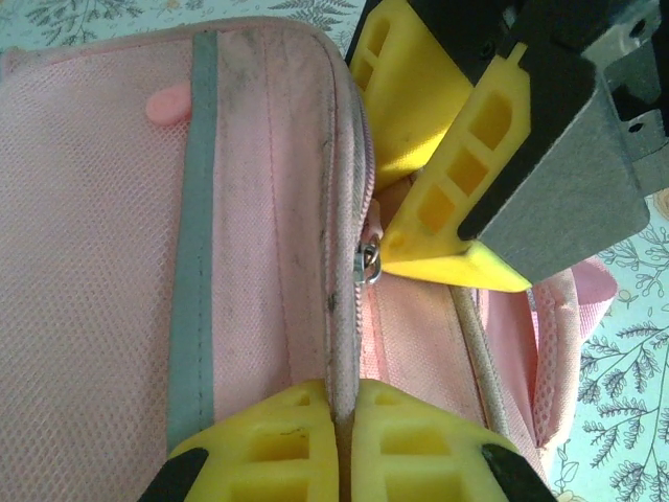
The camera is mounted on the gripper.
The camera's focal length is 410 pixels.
- depth at the spot at pixel (529, 260): 3.8 inches
- camera-to-spot at pixel (523, 56) distance: 3.1 inches
- estimated depth of the spot at pixel (606, 179): 3.2 inches
- lens-to-spot at pixel (513, 242) distance: 3.5 inches
- the spot at pixel (386, 276)/the spot at pixel (483, 204) closer to camera: the spot at pixel (483, 204)
- depth reading for the spot at pixel (411, 333): 4.5 inches
